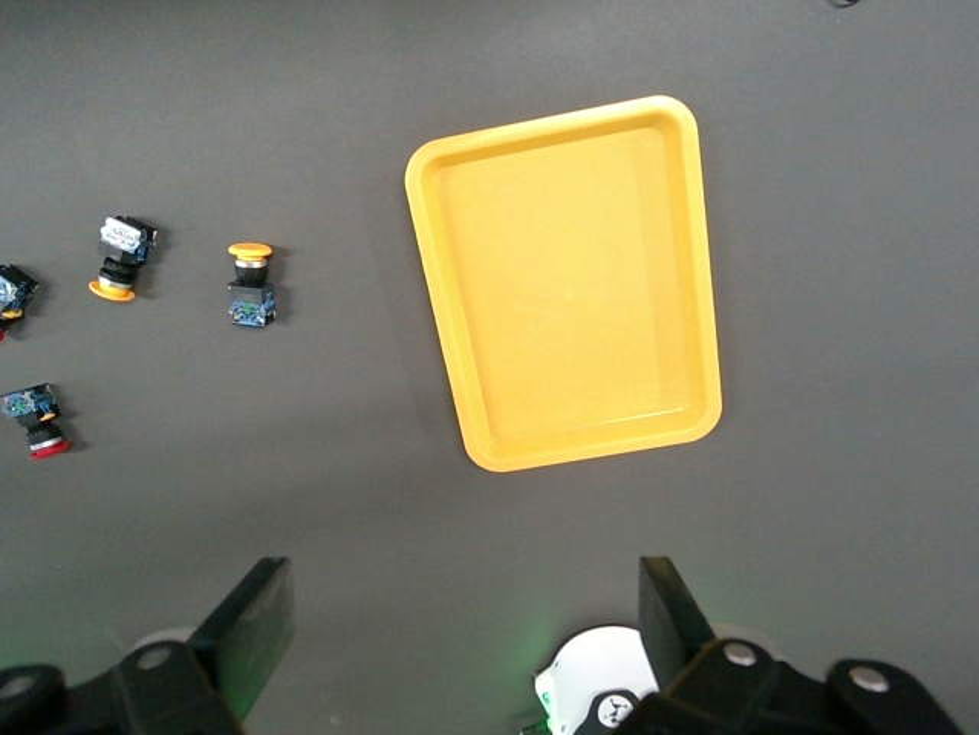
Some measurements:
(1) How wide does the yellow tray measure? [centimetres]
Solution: 26.2
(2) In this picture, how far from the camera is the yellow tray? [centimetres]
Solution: 56.7
